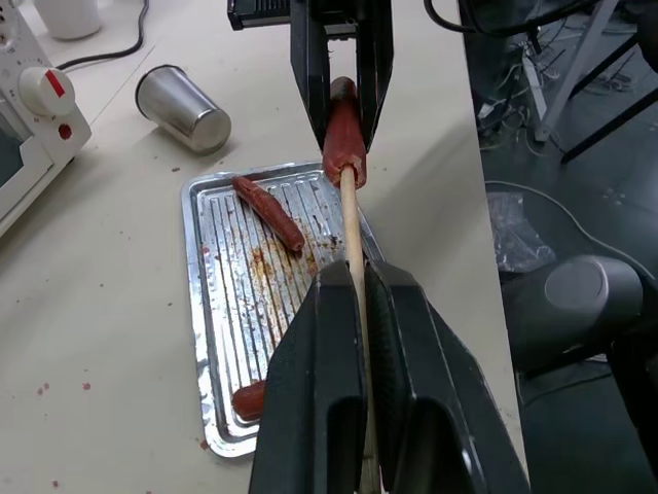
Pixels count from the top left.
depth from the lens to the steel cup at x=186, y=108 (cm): 36.0
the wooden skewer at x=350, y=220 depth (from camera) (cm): 11.0
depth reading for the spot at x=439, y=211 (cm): 33.0
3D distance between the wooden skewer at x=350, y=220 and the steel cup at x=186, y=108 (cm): 30.5
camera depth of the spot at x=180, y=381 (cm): 24.8
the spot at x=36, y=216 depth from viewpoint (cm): 34.4
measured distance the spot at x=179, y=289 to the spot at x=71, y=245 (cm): 10.9
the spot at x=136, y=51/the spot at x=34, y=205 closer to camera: spot at x=34, y=205
